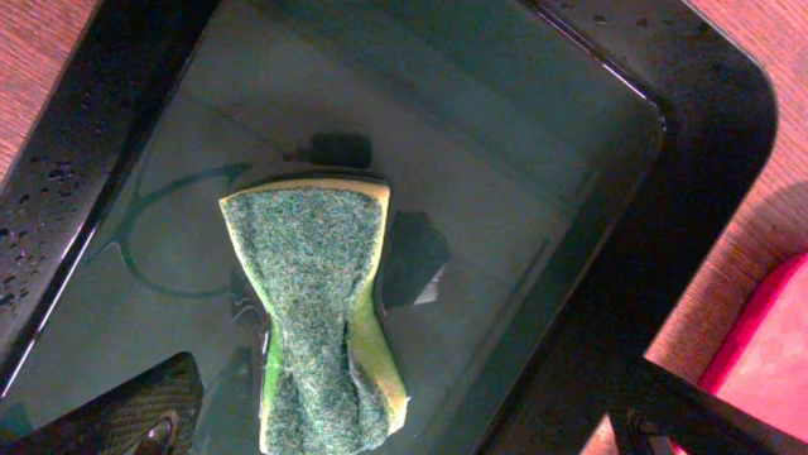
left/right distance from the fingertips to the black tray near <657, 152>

0.107 metres to the right to line up with the black tray near <657, 152>.

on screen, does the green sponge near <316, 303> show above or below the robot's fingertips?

In the photo, the green sponge near <316, 303> is above the robot's fingertips.

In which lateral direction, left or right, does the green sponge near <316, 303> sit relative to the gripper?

Left, as far as I can tell.

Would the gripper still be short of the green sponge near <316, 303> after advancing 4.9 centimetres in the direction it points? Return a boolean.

False

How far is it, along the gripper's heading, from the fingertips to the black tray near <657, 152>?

The black tray near <657, 152>: 0.097 metres.

